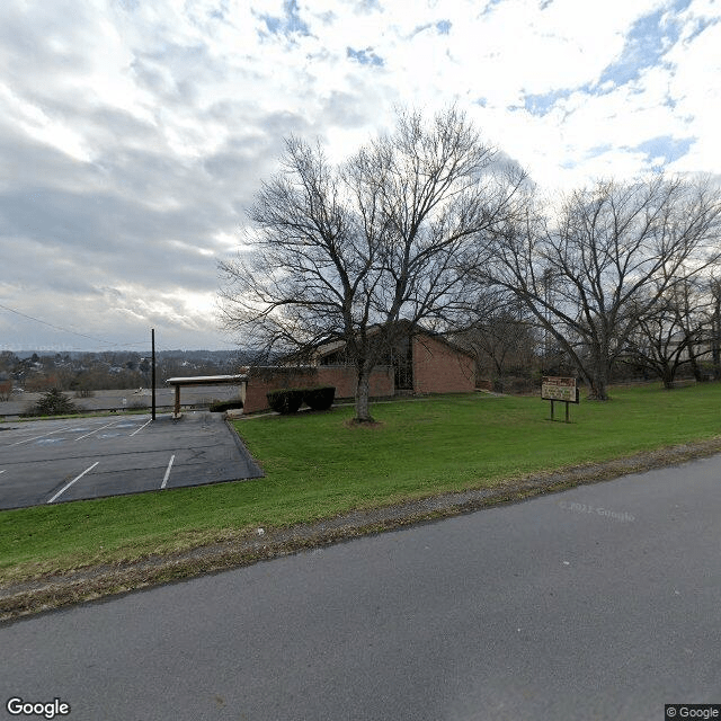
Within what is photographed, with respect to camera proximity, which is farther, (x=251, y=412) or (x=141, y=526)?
(x=251, y=412)

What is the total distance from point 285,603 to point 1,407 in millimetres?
65417

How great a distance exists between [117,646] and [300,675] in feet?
4.03

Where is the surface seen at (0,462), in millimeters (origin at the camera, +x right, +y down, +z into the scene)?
(-12204, 3457, 13492)

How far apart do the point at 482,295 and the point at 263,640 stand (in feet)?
58.4

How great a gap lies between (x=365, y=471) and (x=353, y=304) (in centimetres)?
1013

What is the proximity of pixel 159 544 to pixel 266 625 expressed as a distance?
1.96 m

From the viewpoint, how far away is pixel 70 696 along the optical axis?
217 centimetres

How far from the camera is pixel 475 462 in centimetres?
887

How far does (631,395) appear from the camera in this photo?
32.6 metres

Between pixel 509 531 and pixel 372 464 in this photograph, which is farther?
pixel 372 464

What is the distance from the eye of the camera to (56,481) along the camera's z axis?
1037 cm

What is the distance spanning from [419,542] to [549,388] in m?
16.8

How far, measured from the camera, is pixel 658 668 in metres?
2.29

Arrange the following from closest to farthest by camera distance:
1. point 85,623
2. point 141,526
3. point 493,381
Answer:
point 85,623, point 141,526, point 493,381

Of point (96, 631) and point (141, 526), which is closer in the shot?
point (96, 631)

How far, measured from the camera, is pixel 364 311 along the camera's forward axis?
18.0 metres

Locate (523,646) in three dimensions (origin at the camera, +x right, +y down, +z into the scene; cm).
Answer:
(103, 180, 251)

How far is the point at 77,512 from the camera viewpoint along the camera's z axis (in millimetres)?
7691

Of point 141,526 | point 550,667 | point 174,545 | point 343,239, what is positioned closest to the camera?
point 550,667

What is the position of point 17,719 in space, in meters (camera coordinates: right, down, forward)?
(-1.78, 1.87, 2.07)

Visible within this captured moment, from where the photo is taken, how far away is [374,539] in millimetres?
4102

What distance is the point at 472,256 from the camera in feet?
62.2
